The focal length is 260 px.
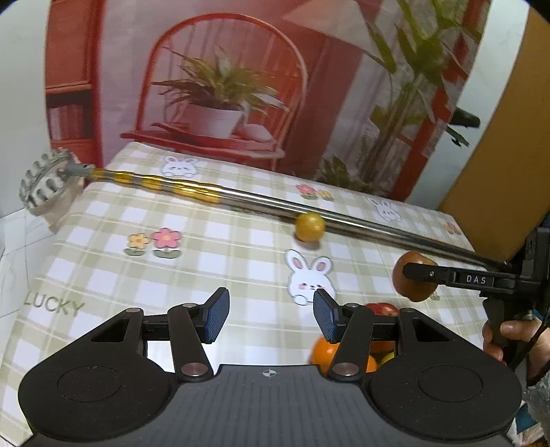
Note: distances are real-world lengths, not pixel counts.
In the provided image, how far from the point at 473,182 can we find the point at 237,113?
711 mm

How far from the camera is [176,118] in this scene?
1.924 ft

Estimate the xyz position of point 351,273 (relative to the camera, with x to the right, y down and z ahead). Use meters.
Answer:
(0.122, 0.061, 0.365)

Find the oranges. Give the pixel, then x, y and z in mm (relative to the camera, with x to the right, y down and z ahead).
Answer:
(325,351), at (50, 107, 210)

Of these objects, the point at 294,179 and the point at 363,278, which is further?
the point at 294,179

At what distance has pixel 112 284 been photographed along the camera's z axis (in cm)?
24.8

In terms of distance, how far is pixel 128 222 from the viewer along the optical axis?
12.62 inches

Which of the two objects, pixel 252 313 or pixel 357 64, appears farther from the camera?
pixel 357 64

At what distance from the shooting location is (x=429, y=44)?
1.536 feet

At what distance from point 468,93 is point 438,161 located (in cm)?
40.2

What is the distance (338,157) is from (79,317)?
0.732 meters

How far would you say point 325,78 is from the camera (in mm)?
557

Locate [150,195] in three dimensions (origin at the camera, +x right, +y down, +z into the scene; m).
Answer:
(-0.189, -0.057, 0.374)

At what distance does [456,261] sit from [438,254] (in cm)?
6.3

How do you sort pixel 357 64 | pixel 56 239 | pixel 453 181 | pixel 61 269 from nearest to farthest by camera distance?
pixel 61 269 → pixel 56 239 → pixel 357 64 → pixel 453 181

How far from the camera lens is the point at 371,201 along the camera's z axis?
55.5 centimetres

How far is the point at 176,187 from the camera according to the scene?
384 millimetres

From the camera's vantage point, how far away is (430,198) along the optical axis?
112.5cm
